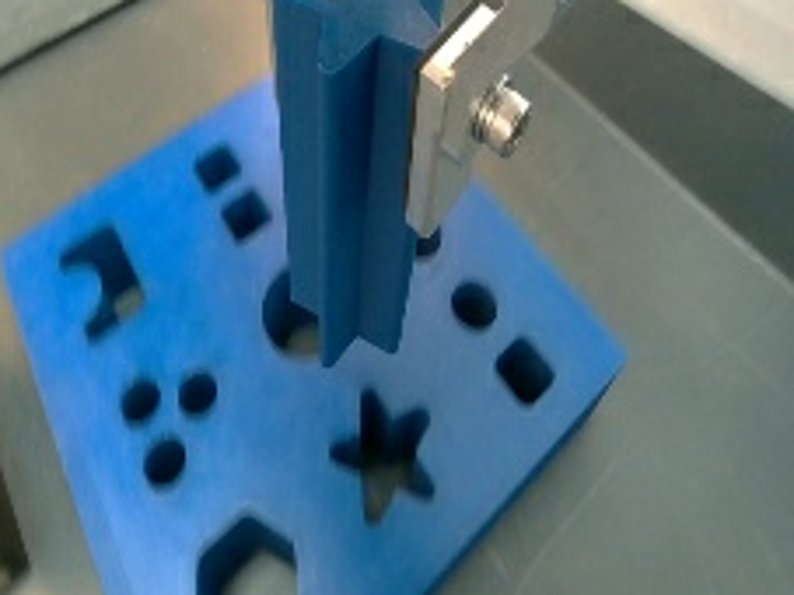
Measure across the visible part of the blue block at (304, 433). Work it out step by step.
Physical size: about 22.8 cm
Opposite edges: (95, 194), (436, 583)
Size in the image = sqrt((436 - 95)^2 + (583 - 194)^2) = 517 px
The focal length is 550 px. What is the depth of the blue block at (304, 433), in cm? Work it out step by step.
Distance = focal length * physical size / size in the image = 550 * 22.8 / 517 = 24.3 cm
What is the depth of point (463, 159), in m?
0.122
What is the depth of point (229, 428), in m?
0.240
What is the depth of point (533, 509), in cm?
26.9
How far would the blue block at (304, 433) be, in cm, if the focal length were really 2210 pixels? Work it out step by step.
Distance = focal length * physical size / size in the image = 2210 * 22.8 / 517 = 97.5 cm
